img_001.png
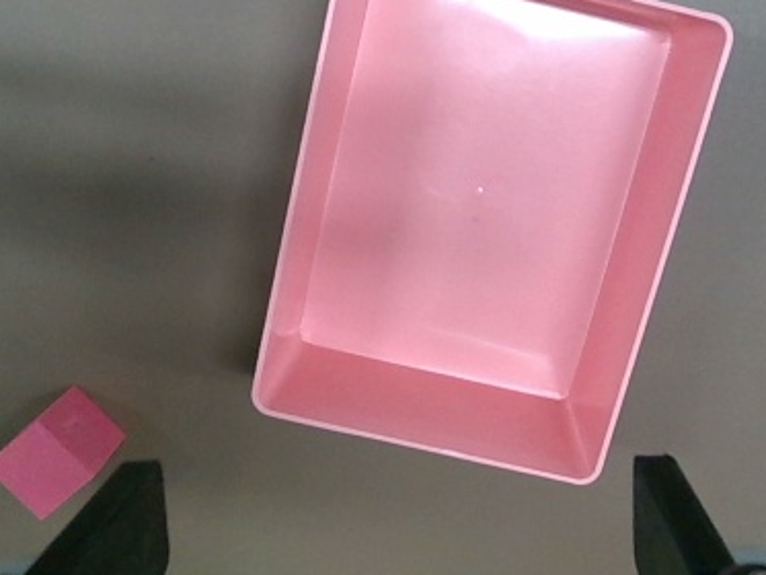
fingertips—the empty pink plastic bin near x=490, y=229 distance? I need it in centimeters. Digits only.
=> 44.0
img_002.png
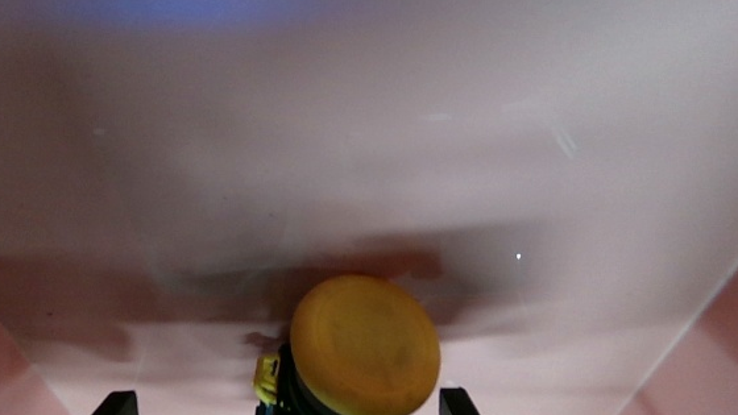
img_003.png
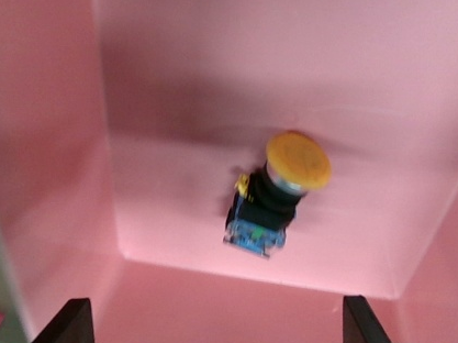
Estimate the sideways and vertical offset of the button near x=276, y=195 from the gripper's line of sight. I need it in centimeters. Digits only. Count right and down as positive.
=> 2.8, -2.6
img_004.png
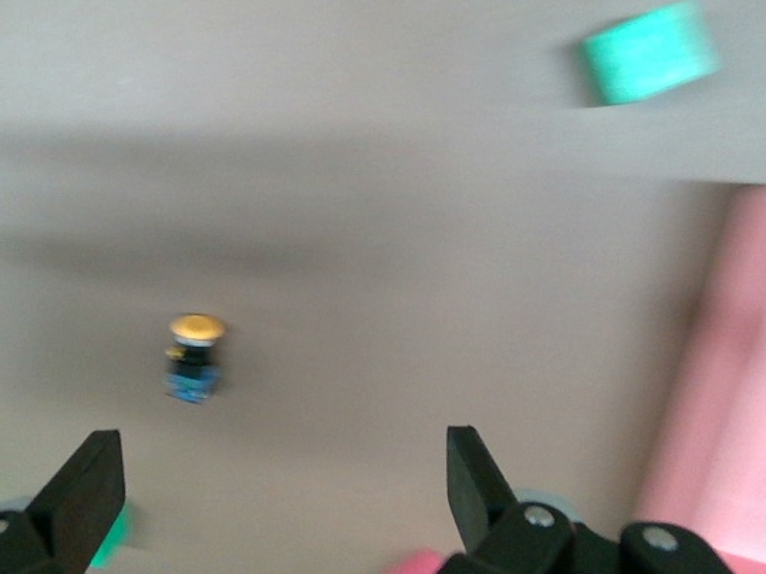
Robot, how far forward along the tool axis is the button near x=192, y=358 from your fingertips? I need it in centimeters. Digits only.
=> 34.4
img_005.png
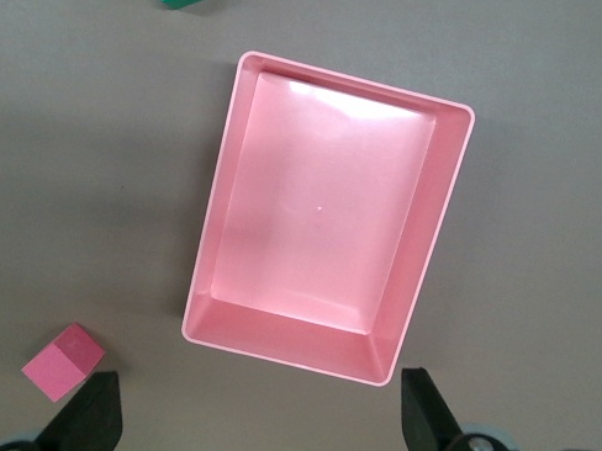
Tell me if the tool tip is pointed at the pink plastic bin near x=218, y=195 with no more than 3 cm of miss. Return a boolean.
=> false
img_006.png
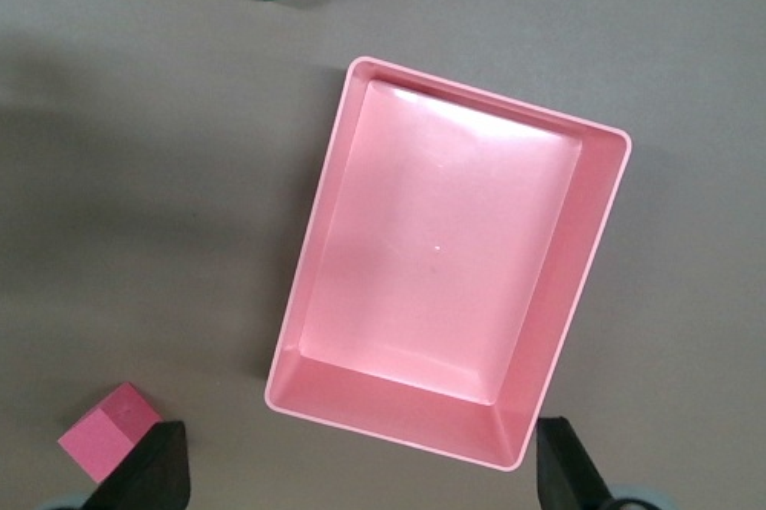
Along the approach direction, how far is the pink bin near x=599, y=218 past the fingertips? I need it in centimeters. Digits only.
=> 33.8
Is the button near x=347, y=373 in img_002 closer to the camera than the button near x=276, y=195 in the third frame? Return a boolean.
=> true
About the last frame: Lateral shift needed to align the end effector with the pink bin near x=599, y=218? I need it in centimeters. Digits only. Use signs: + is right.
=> 18.1
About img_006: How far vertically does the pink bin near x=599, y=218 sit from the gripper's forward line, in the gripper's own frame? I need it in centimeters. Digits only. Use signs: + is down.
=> -1.6
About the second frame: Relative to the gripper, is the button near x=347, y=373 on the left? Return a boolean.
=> false
